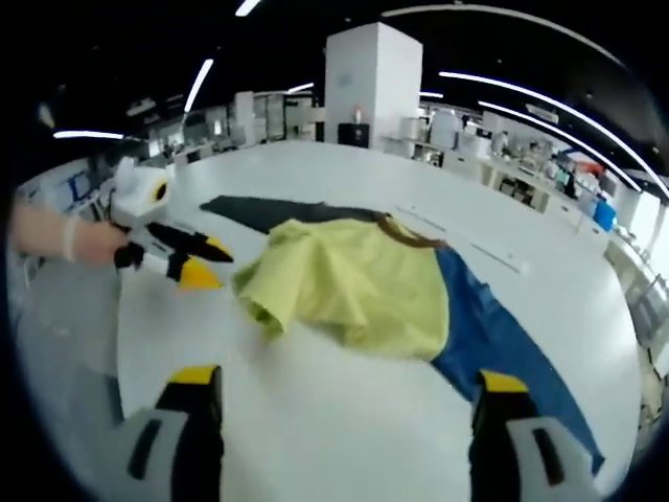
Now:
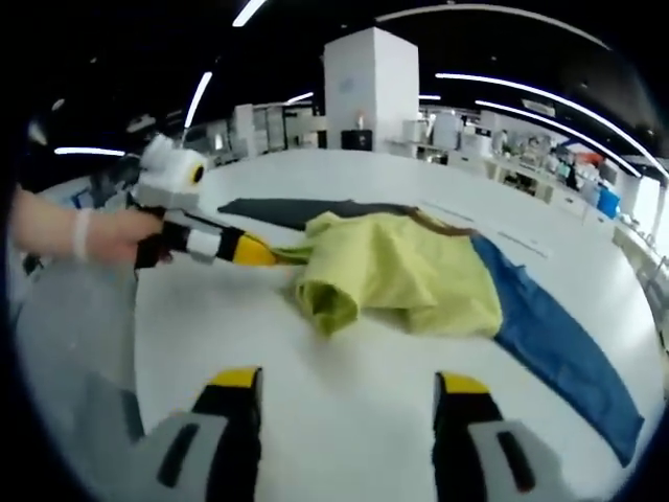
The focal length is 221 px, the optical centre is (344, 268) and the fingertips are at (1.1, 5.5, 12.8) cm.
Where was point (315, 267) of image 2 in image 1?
[252, 283]
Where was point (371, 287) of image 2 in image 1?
[311, 302]
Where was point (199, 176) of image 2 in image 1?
[162, 192]
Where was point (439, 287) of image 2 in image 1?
[374, 307]
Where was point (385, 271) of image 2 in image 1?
[323, 288]
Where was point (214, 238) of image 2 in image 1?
[163, 262]
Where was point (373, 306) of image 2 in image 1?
[313, 320]
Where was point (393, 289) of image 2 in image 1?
[330, 306]
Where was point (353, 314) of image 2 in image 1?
[281, 329]
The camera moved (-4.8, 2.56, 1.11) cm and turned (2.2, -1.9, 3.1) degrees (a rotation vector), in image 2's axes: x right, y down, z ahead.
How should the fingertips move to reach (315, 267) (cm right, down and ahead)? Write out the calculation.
In image 1: (252, 283)
Lens distortion: too large to triangulate
Depth ≈ 16.8 cm
Right of the camera = (x − centre x) × depth / focal length = (315 − 344) × 16.8 / 221 = -2.2 cm
Down from the camera = (y − centre y) × depth / focal length = (267 − 268) × 16.8 / 221 = -0.1 cm
Offset = (right, down, depth) − fingertips = (-2.2, -0.1, 16.8) − (1.1, 5.5, 12.8) = (-3.3, -5.6, 4.0) cm
Would closing now pinch that exact spot? no
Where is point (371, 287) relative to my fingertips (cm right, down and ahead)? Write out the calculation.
In image 1: (311, 302)
Lens distortion: small
Corrected for the turn = (311, 302) rotated by (-2.2, 1.9, -3.1) degrees = (320, 312)
Shift in x = 320 − 371 = -51 px
Pixels from centre = 320 − 344 = -24 px
Depth = (focal length × move right − pixels from centre × move ahead) / shift = (221 × (-4.8) − (-24) × 1.11) / (-51) = (-1060.8 − (-26.64)) / (-51) = -1034.16 / (-51) = 20.3 cm
Right of the camera = (x − centre x) × depth / focal length = (371 − 344) × 20.3 / 221 = 2.5 cm
Down from the camera = (y − centre y) × depth / focal length = (287 − 268) × 20.3 / 221 = 1.7 cm
Offset = (right, down, depth) − fingertips = (2.5, 1.7, 20.3) − (1.1, 5.5, 12.8) = (1.4, -3.8, 7.5) cm
Would closing now pinch that exact spot? no
